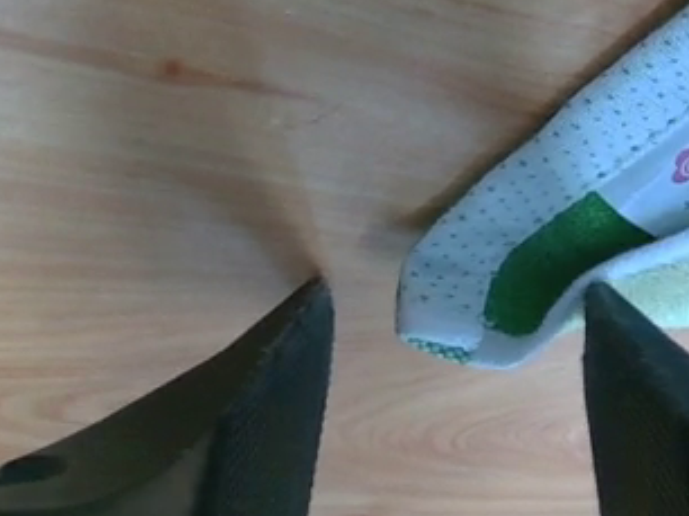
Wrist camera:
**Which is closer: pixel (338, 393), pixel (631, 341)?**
That's pixel (631, 341).

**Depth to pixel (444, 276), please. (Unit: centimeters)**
The camera is 14.6 centimeters from pixel (444, 276).

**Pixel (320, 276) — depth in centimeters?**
The depth is 14.9 centimeters.

